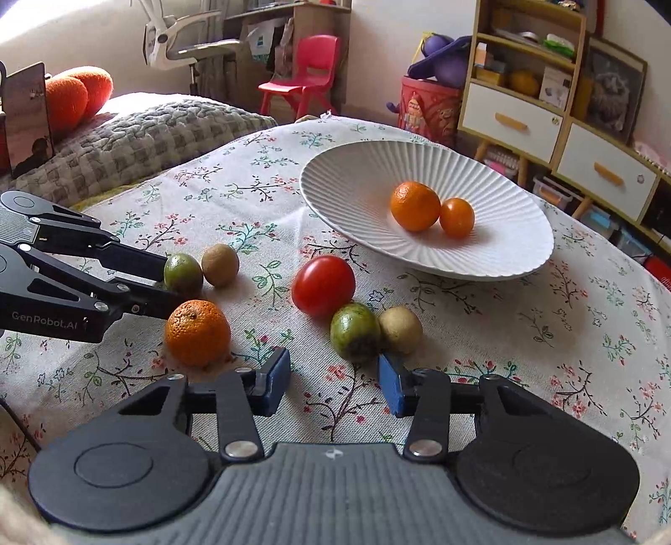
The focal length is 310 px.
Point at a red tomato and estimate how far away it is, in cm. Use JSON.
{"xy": [325, 284], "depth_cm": 16.9}
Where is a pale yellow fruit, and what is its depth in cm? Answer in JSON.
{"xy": [220, 262], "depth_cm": 18.9}
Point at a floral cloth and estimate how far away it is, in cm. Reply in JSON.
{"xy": [581, 332], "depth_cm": 18.2}
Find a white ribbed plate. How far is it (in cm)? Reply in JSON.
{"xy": [348, 184], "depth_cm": 25.7}
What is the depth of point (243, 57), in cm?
153.2
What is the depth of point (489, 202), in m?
0.258
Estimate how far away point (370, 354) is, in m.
0.154
